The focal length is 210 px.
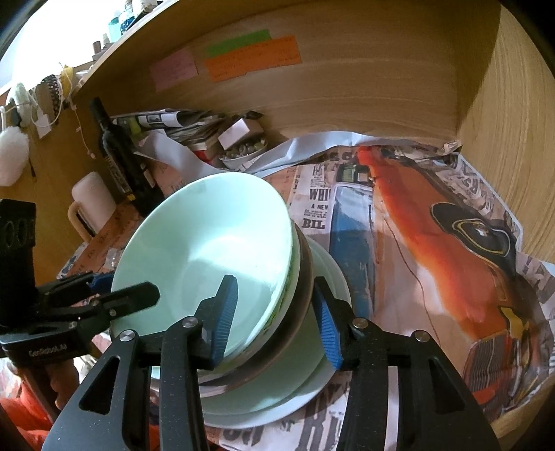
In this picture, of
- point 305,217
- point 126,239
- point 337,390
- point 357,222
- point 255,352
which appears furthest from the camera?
point 126,239

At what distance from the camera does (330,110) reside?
0.371 m

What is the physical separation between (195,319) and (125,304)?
7.5 centimetres

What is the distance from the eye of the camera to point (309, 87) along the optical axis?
13.81 inches

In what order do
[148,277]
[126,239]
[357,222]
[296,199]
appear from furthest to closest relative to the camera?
1. [126,239]
2. [296,199]
3. [357,222]
4. [148,277]

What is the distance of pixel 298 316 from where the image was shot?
3.94 inches

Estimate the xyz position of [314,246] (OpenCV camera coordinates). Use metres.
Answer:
(0.038, 0.015, 0.186)

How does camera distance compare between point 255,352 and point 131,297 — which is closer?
point 255,352

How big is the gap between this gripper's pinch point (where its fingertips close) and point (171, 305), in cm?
9.2

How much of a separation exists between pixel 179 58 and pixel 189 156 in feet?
0.894

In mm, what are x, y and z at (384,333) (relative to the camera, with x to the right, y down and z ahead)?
(46, 43, 72)

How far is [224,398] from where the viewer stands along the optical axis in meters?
0.108

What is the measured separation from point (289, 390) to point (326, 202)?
249 millimetres

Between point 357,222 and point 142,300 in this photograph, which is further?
point 357,222

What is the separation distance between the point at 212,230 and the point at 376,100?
0.384m

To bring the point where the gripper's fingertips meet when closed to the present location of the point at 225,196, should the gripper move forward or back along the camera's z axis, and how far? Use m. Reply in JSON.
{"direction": "forward", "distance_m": 0.034}

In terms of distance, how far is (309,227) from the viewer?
0.862ft

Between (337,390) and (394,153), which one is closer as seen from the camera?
(337,390)

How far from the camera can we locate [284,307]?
93mm

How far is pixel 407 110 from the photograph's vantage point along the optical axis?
1.008ft

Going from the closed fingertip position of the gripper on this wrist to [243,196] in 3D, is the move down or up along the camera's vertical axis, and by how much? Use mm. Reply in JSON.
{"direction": "up", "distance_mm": 61}

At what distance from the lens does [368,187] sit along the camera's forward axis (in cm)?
30.1

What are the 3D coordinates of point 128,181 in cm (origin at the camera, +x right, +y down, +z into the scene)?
(-29.0, -9.8, 35.4)

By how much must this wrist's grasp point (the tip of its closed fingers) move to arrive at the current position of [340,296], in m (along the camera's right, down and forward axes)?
(0.049, 0.013, 0.018)

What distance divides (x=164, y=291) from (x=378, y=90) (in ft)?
1.499

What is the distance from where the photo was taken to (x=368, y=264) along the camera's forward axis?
19.8cm

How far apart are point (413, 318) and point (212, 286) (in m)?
0.166
